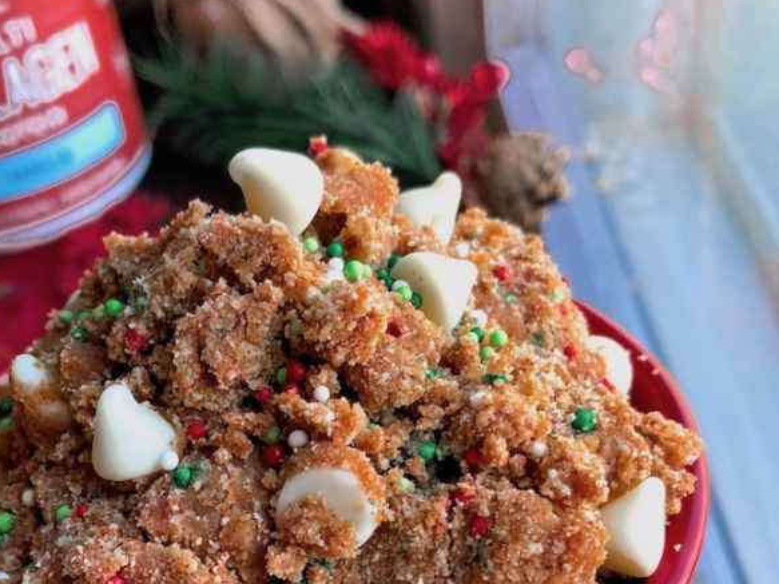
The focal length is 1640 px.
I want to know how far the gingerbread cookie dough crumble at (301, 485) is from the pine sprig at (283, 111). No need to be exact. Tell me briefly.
Around 17cm.

